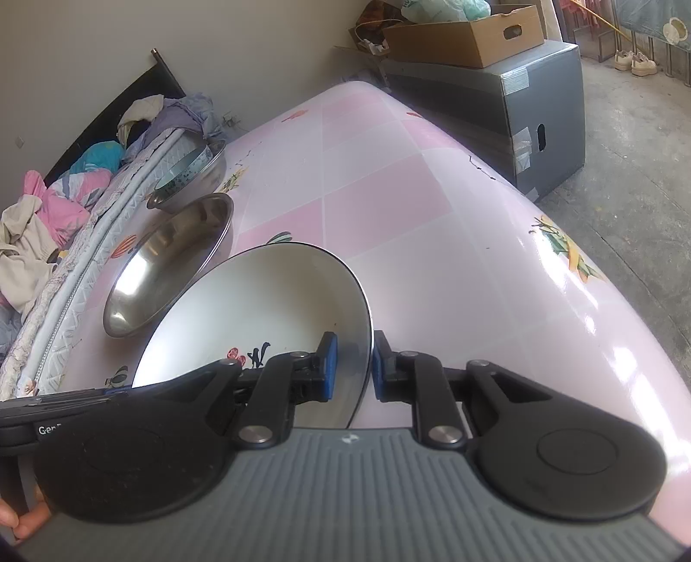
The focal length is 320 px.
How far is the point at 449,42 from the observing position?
61.8 centimetres

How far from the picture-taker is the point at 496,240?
0.19 metres

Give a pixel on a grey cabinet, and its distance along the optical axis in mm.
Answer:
[539,95], 603 mm

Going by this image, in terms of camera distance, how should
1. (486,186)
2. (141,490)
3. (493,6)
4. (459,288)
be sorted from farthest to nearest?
(493,6), (486,186), (459,288), (141,490)

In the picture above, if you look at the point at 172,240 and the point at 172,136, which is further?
the point at 172,136

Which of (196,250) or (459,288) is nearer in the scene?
(459,288)

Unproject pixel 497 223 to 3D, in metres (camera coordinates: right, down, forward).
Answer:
(0.096, -0.027, 0.194)

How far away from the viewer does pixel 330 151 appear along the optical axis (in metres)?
0.37

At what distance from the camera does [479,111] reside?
693 mm

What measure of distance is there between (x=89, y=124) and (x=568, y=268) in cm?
250.2

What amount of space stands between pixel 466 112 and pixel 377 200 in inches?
25.76

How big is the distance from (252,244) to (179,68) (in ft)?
6.22

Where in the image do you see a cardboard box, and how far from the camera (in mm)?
(467, 34), 555 mm

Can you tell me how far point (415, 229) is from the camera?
0.22m

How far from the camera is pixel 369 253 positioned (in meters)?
0.23

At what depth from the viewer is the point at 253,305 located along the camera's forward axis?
201 millimetres

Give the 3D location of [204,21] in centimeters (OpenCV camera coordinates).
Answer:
(-83.9, -139.9, 132.6)

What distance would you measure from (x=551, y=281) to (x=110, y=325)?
38.0cm

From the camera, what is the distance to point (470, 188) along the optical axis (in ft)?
0.75
